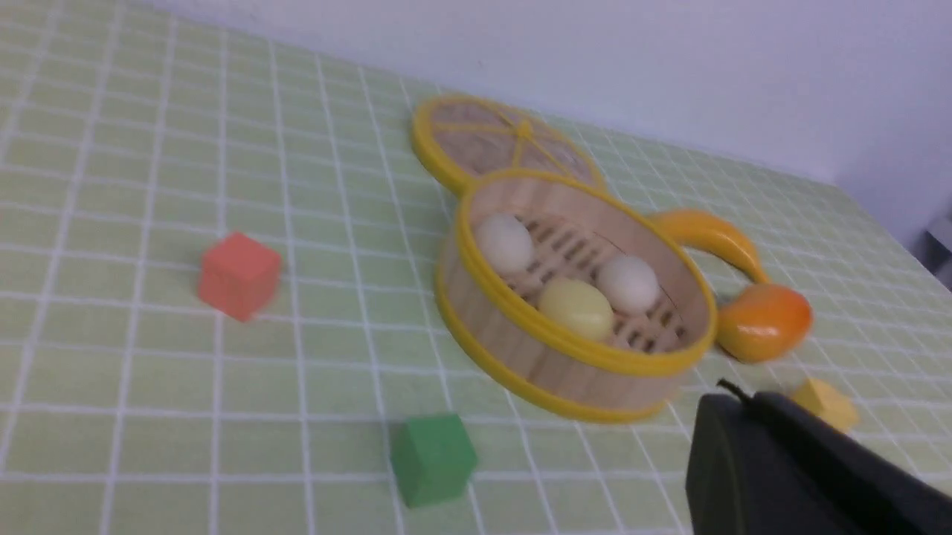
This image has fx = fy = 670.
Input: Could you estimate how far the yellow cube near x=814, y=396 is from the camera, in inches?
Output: 22.1 in
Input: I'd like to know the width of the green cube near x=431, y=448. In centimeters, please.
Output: 4.9 cm
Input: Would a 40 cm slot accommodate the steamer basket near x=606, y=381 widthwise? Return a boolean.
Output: true
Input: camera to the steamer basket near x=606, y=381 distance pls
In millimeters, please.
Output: 457 mm
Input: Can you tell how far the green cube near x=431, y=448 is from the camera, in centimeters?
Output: 37.1 cm
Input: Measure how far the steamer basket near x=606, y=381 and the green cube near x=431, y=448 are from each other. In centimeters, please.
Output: 14.4 cm
